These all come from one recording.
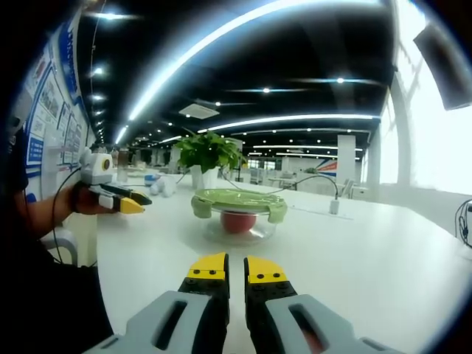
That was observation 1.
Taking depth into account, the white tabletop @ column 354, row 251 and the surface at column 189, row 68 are 3.69 m apart.
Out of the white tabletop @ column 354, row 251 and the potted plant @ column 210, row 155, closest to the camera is the white tabletop.
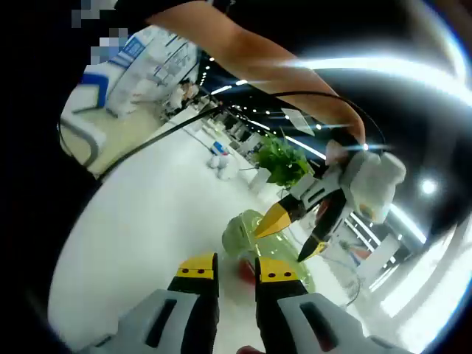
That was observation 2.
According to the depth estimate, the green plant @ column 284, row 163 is 0.67 m from the camera.
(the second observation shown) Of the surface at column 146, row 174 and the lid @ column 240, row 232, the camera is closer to the lid @ column 240, row 232.
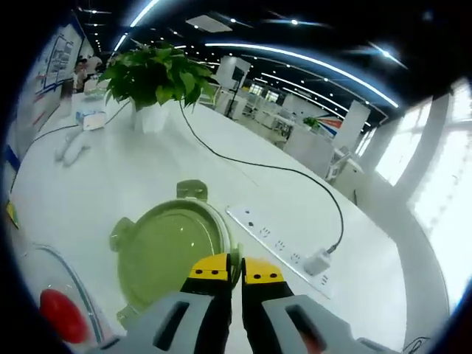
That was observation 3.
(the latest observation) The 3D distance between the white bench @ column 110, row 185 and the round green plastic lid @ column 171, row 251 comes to 0.23 m.
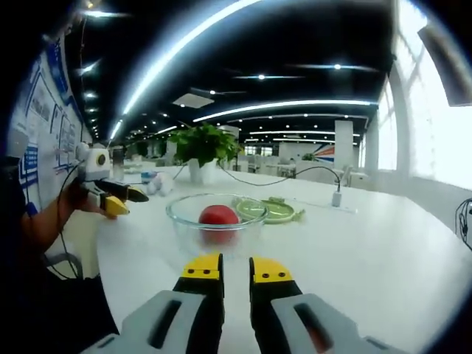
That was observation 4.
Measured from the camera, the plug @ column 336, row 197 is 0.46 m away.
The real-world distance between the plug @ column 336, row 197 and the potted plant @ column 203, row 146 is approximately 0.61 m.
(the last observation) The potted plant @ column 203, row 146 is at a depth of 0.71 m.
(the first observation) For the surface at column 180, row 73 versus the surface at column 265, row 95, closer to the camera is the surface at column 180, row 73.
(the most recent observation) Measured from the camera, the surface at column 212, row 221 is 0.24 m away.
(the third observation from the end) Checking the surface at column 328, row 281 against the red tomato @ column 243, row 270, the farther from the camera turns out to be the surface at column 328, row 281.
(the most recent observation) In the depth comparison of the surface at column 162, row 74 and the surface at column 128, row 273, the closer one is the surface at column 128, row 273.
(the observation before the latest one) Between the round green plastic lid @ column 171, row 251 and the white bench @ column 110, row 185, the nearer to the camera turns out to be the round green plastic lid.
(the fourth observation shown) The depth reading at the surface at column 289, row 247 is 0.25 m.
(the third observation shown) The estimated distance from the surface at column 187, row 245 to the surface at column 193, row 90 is 0.44 m.
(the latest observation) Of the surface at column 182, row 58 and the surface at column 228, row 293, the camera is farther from the surface at column 182, row 58.
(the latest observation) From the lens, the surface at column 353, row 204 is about 0.50 m away.
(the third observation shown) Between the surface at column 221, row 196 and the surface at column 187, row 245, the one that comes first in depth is the surface at column 187, row 245.
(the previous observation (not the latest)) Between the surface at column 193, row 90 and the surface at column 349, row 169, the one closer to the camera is the surface at column 193, row 90.
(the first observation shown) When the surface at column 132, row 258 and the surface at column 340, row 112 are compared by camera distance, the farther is the surface at column 340, row 112.
